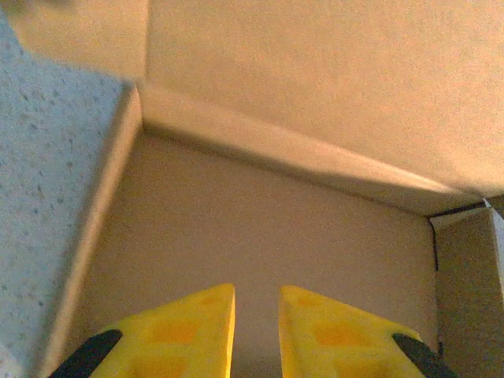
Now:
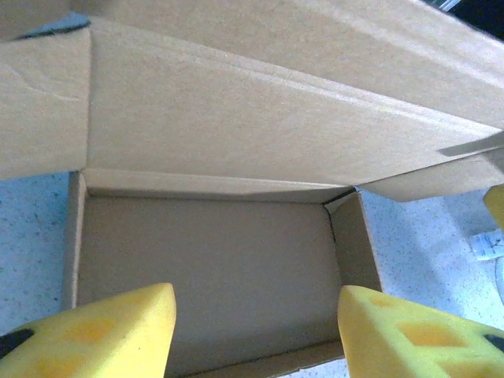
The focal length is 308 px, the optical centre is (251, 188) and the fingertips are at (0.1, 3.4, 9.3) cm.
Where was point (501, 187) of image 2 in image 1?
out of view
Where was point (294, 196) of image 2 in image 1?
[396, 195]
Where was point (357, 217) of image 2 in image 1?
[483, 247]
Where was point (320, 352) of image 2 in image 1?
out of view
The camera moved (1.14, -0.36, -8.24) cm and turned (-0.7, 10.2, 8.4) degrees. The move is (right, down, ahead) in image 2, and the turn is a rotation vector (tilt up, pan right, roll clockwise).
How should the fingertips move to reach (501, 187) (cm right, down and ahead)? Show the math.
Same point in image 1: out of view, so can't triangulate
Depth by eye ≈ 22.2 cm
Right of the camera ≈ 18.3 cm
Down from the camera ≈ -0.1 cm
From the fingertips = (right, down, depth) − fingertips = (18.3, -0.1, 22.2) − (0.1, 3.4, 9.3) = (18.2, -3.5, 12.9) cm
Between the fingers? no
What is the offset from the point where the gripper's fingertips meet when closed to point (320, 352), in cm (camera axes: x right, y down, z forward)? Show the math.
Same point in image 1: out of view, so can't triangulate
Depth by eye ≈ 29.2 cm
Right of the camera ≈ 6.6 cm
Down from the camera ≈ 15.7 cm
From the fingertips = (right, down, depth) − fingertips = (6.6, 15.7, 29.2) − (0.1, 3.4, 9.3) = (6.5, 12.3, 19.9) cm
Between the fingers? no
